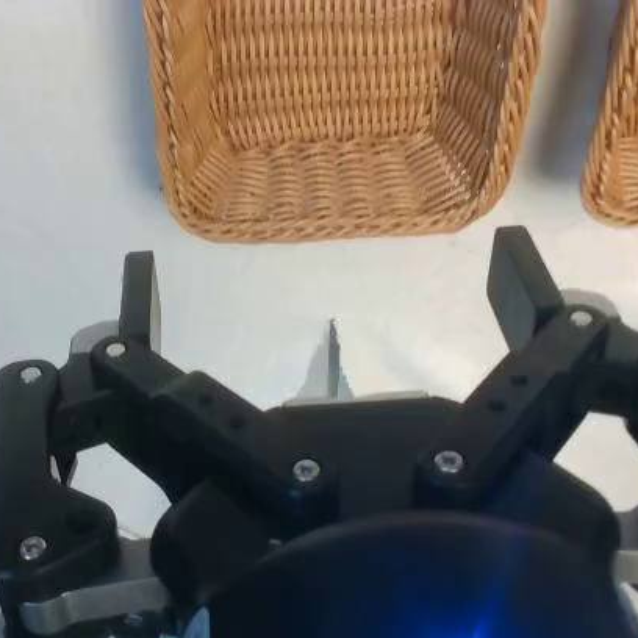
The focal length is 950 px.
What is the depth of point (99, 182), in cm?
61.2
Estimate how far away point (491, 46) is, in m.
0.505
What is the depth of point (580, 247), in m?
0.653
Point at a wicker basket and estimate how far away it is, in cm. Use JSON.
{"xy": [318, 118], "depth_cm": 56.8}
